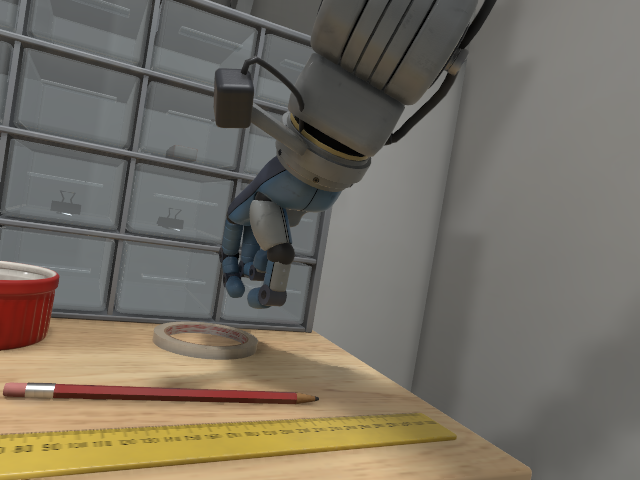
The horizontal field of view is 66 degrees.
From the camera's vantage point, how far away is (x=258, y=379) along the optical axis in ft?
1.126

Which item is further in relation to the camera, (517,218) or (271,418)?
(517,218)

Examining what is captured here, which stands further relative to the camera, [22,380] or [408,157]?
[408,157]

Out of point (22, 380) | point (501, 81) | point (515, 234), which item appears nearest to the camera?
point (22, 380)

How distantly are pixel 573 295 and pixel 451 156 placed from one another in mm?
310

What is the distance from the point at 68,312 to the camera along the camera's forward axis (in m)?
0.419

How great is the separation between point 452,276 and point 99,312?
505 millimetres

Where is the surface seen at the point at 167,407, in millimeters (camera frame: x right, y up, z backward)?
(-85, -93, -272)

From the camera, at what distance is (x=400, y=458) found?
25.6 centimetres

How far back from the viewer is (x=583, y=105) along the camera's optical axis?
582 mm

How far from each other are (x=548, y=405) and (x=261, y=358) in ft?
1.220

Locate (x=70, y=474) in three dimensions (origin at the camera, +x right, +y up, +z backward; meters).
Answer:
(-0.098, -0.092, -0.193)

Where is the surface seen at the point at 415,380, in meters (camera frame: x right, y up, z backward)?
(0.155, -0.227, -0.790)

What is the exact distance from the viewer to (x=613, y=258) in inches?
20.62

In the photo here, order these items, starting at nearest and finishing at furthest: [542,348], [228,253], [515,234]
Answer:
1. [228,253]
2. [542,348]
3. [515,234]

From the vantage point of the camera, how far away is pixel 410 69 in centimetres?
25.8

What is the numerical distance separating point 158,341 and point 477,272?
1.559 feet

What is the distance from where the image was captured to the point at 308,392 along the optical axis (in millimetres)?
333

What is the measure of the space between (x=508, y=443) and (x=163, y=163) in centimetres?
52.7

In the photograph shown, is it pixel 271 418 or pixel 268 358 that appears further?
pixel 268 358

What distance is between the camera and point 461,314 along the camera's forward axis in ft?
2.352

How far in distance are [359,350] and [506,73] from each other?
0.461 meters

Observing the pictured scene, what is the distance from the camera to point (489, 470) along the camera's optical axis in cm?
25.9
